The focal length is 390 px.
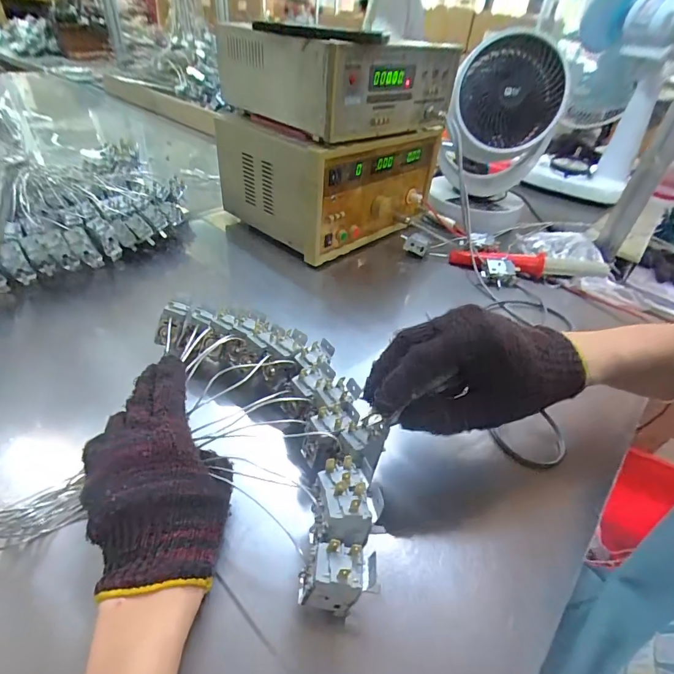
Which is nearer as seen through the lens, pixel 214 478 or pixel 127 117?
pixel 214 478

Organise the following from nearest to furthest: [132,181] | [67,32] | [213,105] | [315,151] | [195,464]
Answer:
[195,464], [315,151], [132,181], [213,105], [67,32]

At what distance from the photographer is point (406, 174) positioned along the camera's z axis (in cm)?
70.6

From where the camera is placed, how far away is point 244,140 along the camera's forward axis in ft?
1.948

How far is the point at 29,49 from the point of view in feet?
5.969

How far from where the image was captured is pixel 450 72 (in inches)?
24.78

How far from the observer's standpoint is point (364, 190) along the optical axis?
647mm

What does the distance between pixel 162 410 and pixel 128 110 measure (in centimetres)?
153.1

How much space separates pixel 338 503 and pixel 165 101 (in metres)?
1.388

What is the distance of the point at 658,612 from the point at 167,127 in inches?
61.38

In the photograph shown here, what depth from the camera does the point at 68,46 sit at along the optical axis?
1.985 meters

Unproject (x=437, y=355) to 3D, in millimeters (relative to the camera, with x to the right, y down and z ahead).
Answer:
(70, 13, 274)

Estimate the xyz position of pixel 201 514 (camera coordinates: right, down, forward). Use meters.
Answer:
(-0.091, 0.120, 0.266)

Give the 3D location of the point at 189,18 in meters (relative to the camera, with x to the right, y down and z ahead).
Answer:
(-0.591, -1.279, 1.576)

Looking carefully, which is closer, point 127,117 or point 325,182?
point 325,182

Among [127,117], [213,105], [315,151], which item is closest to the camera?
[315,151]

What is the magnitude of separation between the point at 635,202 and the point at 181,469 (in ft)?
2.738

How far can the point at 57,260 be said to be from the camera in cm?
52.4

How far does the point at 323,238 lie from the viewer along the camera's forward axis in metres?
0.611

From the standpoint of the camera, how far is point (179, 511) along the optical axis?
258mm

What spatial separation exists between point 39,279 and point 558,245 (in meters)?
0.821

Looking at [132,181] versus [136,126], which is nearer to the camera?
[132,181]
